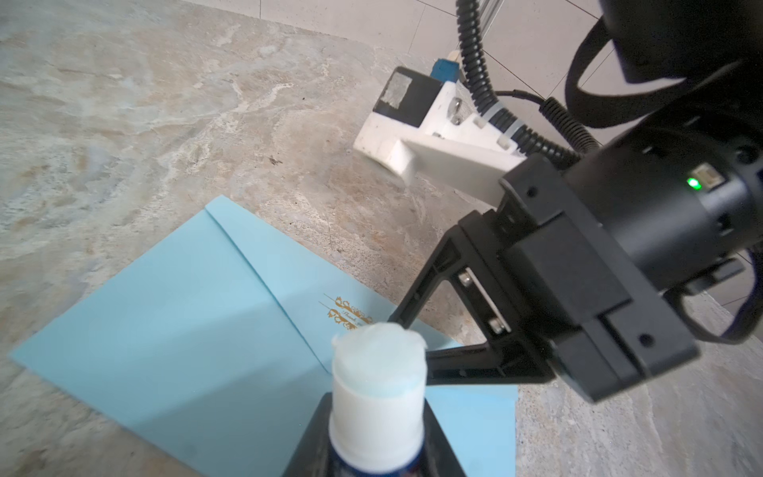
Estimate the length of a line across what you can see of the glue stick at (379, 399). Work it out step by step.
Real size ≈ 2.2 cm
Edge pixels: (332, 398), (423, 401)
Size in the image = √((423 - 332)² + (401 - 398)²) = 91 px
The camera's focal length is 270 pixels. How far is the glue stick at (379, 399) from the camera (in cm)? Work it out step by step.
Distance = focal length × real size / size in the image = 270 × 2.2 / 91 = 6.5 cm
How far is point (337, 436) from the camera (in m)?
0.065
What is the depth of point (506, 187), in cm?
8.4
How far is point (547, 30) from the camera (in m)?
0.512
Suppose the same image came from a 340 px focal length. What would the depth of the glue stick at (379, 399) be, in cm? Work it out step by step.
Distance = focal length × real size / size in the image = 340 × 2.2 / 91 = 8.2 cm
